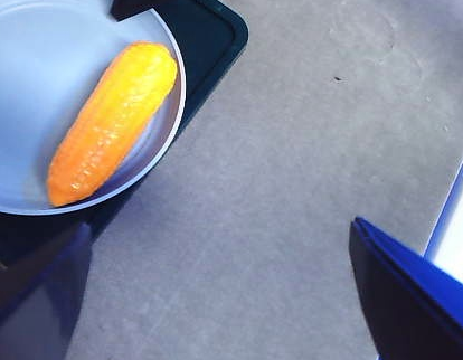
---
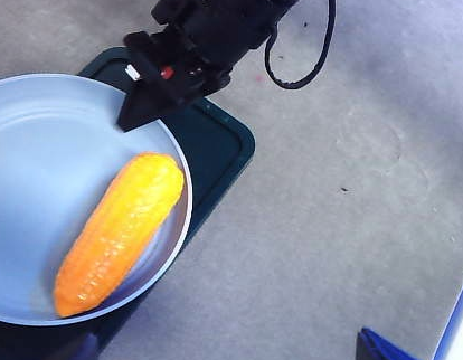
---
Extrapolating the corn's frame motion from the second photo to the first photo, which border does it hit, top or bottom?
Top
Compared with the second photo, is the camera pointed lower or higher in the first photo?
Lower
